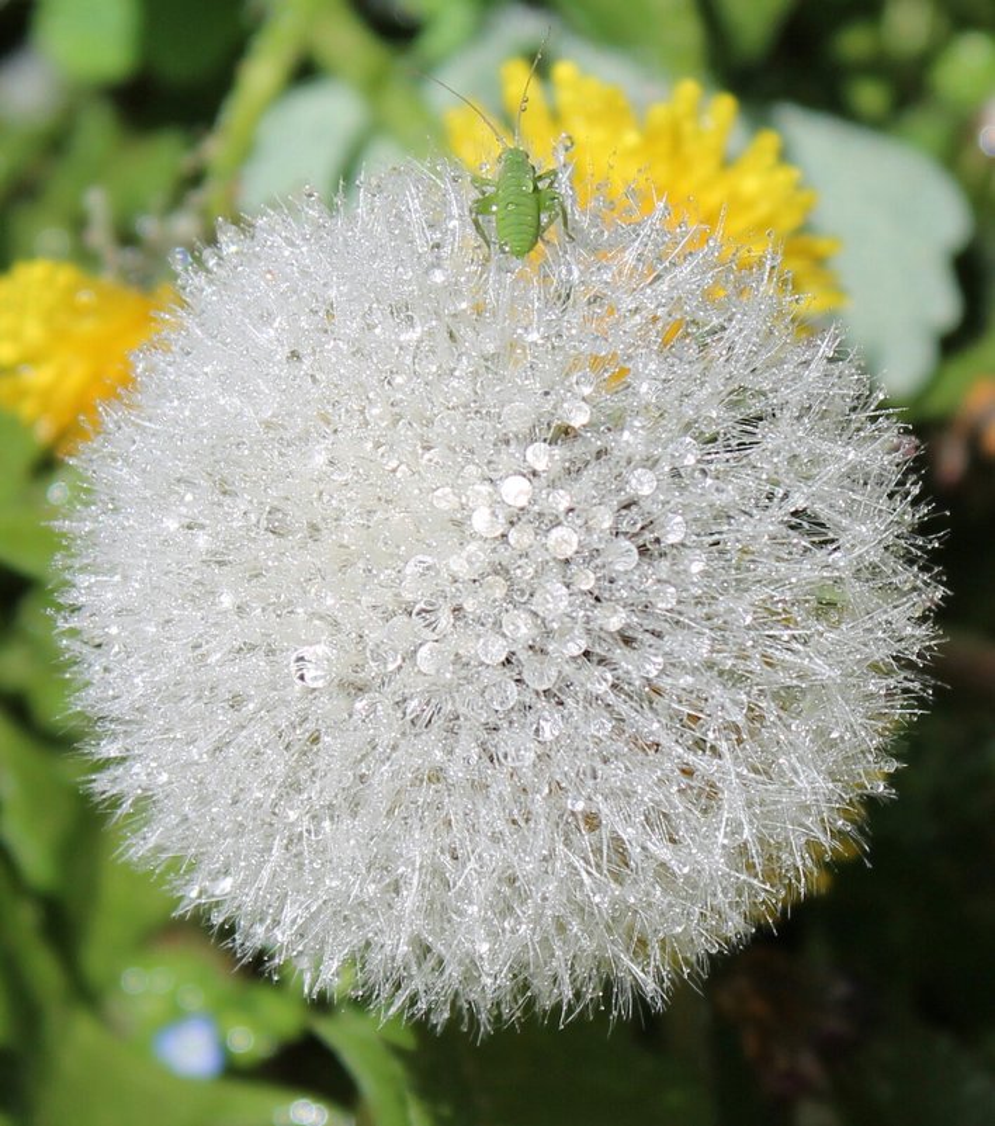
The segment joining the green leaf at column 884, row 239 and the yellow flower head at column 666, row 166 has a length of 2.8 centimetres.
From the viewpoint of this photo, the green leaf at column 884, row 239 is 13.1 centimetres away.
